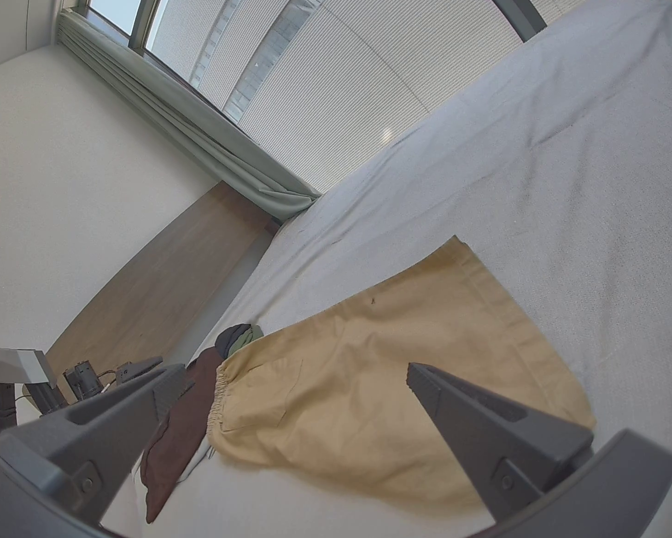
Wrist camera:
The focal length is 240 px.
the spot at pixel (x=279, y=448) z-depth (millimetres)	240
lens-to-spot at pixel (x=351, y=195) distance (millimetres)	833
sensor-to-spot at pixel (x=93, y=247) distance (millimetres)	716
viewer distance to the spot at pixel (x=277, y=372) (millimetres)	350
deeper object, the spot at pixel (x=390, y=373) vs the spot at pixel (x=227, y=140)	spot at pixel (x=227, y=140)
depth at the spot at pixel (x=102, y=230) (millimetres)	763
